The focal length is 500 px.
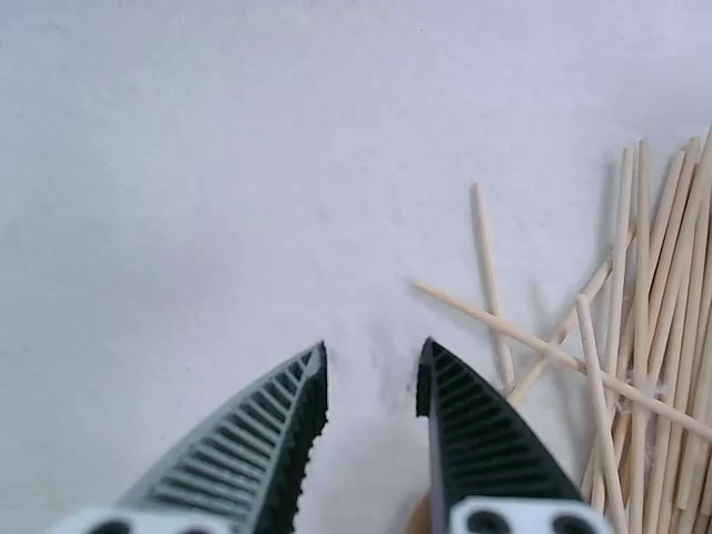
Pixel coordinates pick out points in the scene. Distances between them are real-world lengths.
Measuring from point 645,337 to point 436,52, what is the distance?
184mm

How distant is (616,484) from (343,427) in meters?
0.13

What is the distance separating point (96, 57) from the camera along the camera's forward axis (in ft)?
0.99

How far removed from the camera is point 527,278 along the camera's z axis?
260 millimetres

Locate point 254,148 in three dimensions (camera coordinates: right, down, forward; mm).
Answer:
(-58, -68, 285)

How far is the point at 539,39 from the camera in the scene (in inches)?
10.74

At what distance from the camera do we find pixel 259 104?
11.33 inches

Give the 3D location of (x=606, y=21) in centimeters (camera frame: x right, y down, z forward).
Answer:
(13.4, -13.2, 27.0)

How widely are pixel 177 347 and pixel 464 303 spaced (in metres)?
0.16

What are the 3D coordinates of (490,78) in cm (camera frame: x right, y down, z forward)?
(7.2, -10.3, 27.4)

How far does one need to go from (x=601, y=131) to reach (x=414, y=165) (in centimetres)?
9.8

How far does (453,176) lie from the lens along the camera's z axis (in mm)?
271

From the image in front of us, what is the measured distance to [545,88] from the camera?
10.62 inches

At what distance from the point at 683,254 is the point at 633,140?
0.207 feet

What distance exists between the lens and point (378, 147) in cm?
27.7

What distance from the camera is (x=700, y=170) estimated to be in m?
0.25

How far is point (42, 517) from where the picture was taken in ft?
0.90

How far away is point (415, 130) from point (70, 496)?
0.900 feet
